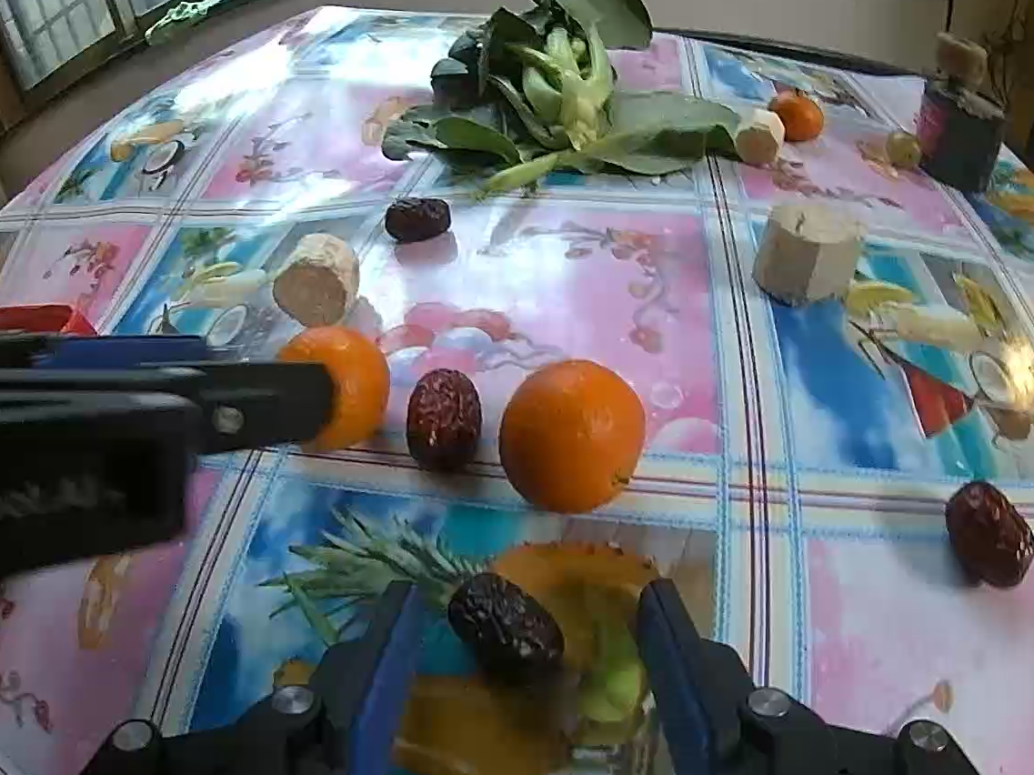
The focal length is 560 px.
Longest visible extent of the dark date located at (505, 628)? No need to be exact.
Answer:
The real-world length of the dark date located at (505, 628) comes to approximately 3 cm.
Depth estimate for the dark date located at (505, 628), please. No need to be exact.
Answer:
The camera is separated from the dark date located at (505, 628) by 11 cm.
